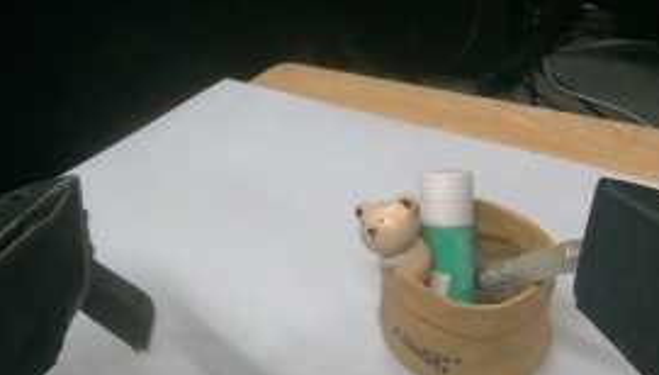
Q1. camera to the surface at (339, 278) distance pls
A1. 35.7 cm

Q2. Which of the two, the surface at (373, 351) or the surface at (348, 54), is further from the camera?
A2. The surface at (348, 54)

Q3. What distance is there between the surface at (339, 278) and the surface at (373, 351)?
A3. 6.3 cm

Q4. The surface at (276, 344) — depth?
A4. 32.2 cm

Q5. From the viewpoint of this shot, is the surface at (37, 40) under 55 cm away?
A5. No

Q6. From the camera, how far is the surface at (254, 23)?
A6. 128.3 cm

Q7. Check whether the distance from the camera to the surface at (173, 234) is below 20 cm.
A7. No

